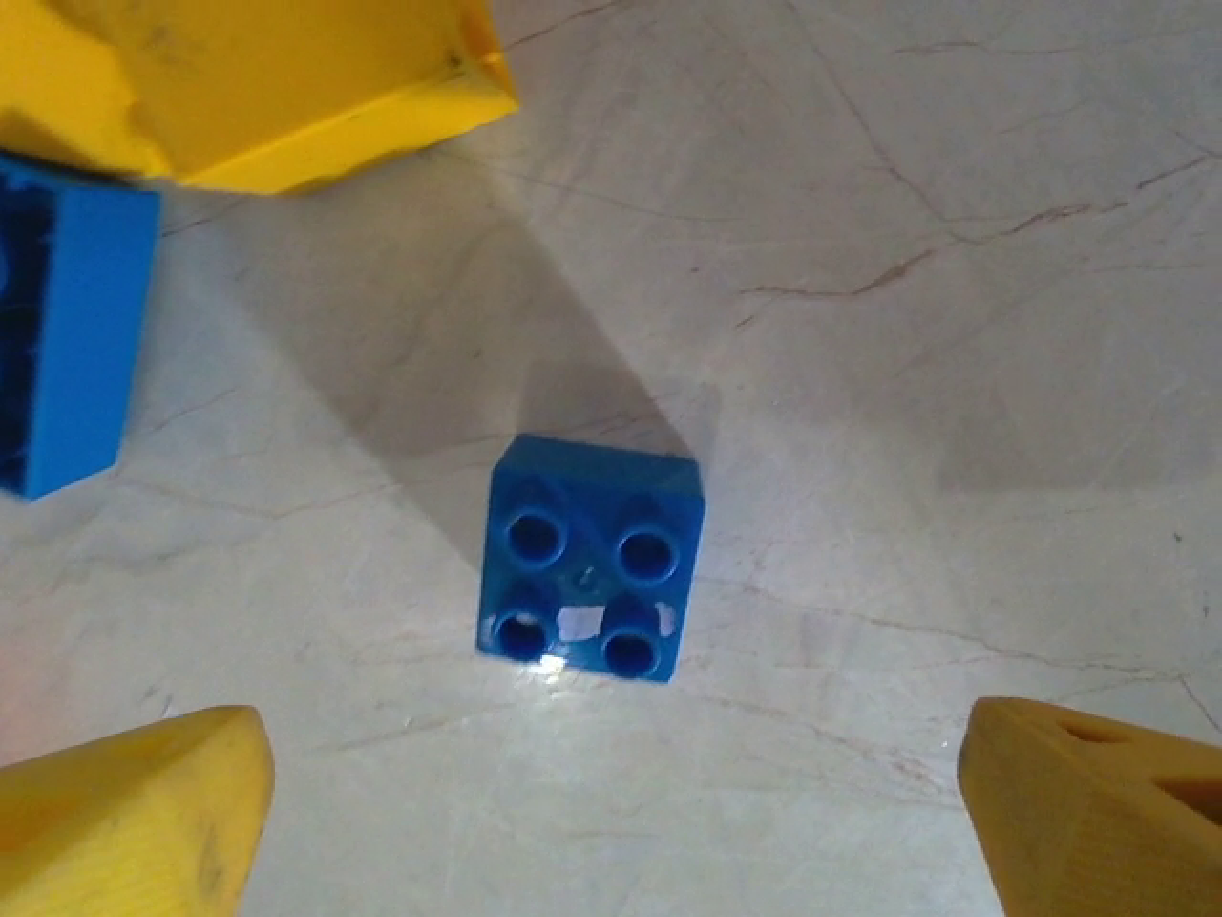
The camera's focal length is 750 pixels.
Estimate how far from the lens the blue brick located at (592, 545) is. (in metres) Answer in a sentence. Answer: Looking through the camera, the blue brick located at (592, 545) is about 0.11 metres away.
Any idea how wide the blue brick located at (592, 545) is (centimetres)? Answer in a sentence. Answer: A grasp on the blue brick located at (592, 545) requires a jaw opening of about 3 centimetres.
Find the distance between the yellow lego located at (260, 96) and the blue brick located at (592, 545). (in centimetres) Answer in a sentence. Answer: A straight line from the yellow lego located at (260, 96) to the blue brick located at (592, 545) would be 7 centimetres long.
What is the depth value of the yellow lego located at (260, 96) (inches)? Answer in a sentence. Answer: The distance from the camera to the yellow lego located at (260, 96) is 3 inches.
